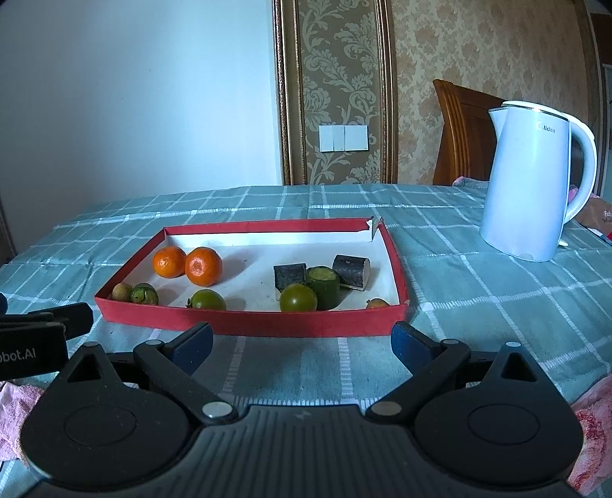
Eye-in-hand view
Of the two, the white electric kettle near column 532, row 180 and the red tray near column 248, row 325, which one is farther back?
the white electric kettle
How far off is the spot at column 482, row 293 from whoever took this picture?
about 0.280 m
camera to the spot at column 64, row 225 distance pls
about 0.580 m
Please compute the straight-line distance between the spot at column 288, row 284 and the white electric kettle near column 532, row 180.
about 0.365 m
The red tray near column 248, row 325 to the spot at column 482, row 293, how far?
about 0.254 m
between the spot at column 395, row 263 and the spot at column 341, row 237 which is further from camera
the spot at column 341, row 237
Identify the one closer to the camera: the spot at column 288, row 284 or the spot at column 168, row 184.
the spot at column 288, row 284
